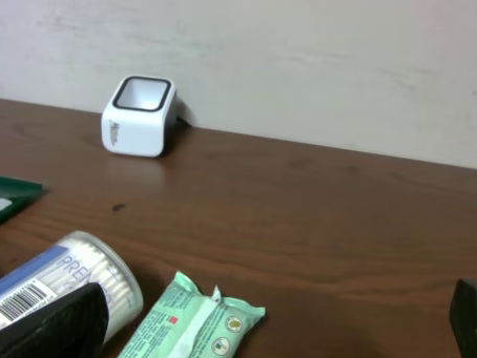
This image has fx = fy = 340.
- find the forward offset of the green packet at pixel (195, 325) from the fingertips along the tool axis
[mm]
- about 107 millimetres
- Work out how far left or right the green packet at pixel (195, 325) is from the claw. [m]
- 0.056 metres left
